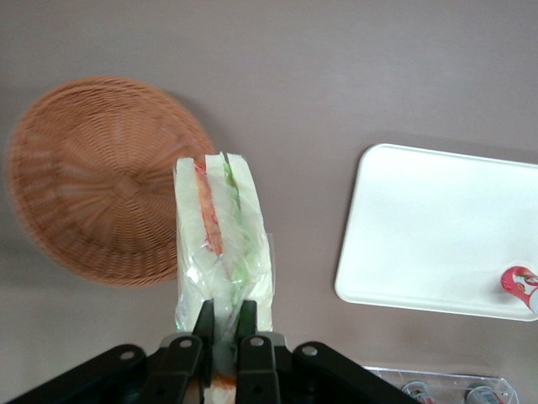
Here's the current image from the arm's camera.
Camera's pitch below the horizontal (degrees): 75
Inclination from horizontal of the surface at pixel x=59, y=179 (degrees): 10
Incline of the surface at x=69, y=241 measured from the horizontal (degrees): 59
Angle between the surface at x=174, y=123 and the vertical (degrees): 36
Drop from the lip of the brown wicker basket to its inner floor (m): 0.043
